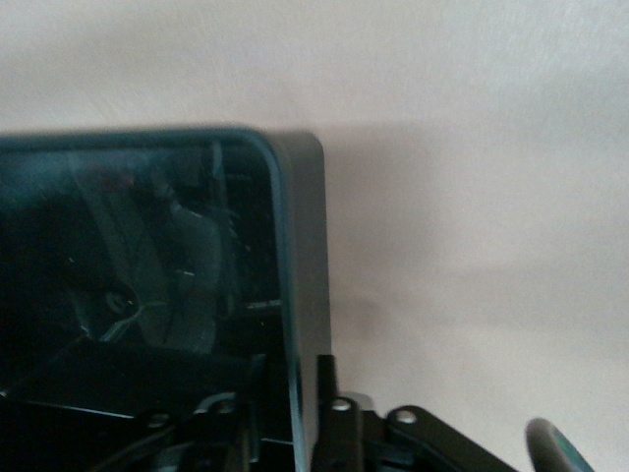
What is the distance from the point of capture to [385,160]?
0.635ft

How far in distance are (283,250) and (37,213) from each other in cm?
19.2

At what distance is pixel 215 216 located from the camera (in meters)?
0.20

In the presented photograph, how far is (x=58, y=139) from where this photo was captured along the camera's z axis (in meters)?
0.15

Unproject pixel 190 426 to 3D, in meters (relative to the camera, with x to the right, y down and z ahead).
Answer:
(-0.038, 0.057, 0.114)

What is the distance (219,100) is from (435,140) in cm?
11.2

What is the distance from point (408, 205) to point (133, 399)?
0.20m

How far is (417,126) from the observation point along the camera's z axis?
0.607 feet

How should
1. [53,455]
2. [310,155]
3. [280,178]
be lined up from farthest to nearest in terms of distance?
1. [53,455]
2. [310,155]
3. [280,178]

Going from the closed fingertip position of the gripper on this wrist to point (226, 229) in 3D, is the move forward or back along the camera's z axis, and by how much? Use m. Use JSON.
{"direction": "forward", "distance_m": 0.041}

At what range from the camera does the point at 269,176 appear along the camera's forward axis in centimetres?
18.8

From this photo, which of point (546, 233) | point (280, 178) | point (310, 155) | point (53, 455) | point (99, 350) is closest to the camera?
point (280, 178)

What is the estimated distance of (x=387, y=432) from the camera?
0.354 ft

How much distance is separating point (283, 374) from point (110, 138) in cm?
15.5

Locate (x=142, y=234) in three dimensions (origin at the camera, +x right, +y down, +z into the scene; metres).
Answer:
(-0.100, -0.002, 0.216)

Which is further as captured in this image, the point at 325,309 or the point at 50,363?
the point at 50,363

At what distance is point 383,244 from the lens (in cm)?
20.9

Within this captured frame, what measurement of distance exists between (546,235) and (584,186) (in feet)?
0.09

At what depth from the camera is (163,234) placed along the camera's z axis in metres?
0.21

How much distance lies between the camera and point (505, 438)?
23.5 cm

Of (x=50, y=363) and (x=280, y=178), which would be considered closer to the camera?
(x=280, y=178)

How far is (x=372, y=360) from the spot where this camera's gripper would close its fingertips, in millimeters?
87

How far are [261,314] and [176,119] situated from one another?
0.12 meters

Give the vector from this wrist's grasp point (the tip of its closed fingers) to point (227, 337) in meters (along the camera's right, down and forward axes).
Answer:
(-0.043, 0.001, 0.066)

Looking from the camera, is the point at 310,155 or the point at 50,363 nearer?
the point at 310,155

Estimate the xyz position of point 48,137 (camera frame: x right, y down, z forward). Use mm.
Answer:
(-105, -39, 148)

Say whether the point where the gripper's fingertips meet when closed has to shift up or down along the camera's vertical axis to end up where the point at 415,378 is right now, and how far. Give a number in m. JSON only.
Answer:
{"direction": "down", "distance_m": 0.027}
